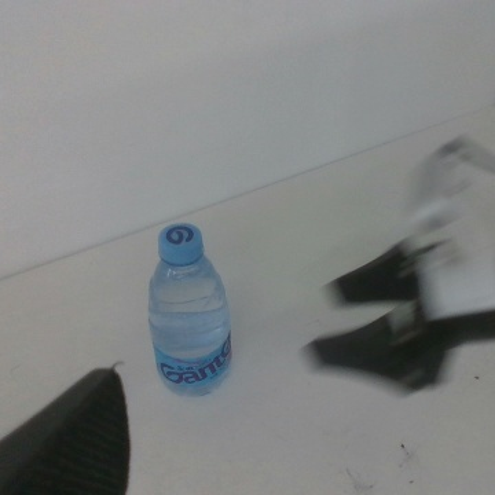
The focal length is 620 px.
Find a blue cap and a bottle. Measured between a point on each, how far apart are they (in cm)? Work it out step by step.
Blue cap: pixel (179, 235), depth ≈ 45.5 cm
Bottle: pixel (189, 311), depth ≈ 47.3 cm
Difference in the image plane ≈ 5.7 cm
Depth difference = 47.3 − 45.5 = 1.8 cm
Straight-line distance = √(difference in the image plane² + depth difference²) = √(5.7² + 1.8²) = 6.0 cm
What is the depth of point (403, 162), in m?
0.811
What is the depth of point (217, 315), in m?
0.496
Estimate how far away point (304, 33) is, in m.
0.656
